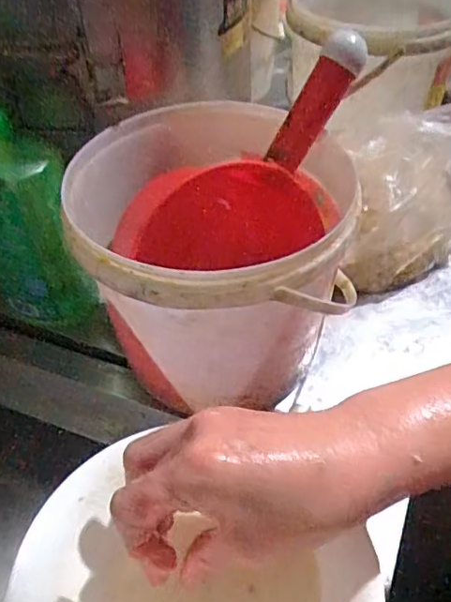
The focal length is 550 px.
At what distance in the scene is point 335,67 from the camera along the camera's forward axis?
1.403 feet

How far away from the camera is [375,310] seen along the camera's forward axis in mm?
577

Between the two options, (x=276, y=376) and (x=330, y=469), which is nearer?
(x=330, y=469)

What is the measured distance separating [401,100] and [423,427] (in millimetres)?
584

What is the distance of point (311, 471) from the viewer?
0.770ft

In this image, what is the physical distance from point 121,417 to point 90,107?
278 millimetres

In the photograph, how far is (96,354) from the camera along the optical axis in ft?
1.801

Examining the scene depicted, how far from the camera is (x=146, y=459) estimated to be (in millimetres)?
268

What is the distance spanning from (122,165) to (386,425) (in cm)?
34.6

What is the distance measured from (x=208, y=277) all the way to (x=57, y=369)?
266 mm

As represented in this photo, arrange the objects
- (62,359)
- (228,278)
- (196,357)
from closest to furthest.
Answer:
(228,278) < (196,357) < (62,359)

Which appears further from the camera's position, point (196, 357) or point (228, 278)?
point (196, 357)

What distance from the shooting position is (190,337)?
0.408m

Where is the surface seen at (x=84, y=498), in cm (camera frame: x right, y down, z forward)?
(-7.4, 10.5, 29.3)

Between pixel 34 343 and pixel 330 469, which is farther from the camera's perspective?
pixel 34 343

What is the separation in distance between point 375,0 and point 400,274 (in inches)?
17.30

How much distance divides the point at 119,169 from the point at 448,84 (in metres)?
0.487

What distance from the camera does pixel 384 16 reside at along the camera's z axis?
2.737ft

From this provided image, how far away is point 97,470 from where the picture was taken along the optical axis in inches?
11.85

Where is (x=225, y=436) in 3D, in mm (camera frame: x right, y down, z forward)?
(0, 59, 239)

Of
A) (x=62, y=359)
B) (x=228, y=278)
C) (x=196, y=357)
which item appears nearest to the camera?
(x=228, y=278)

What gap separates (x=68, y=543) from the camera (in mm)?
283

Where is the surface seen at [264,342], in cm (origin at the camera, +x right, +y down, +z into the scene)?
(3.0, 3.2, 42.0)
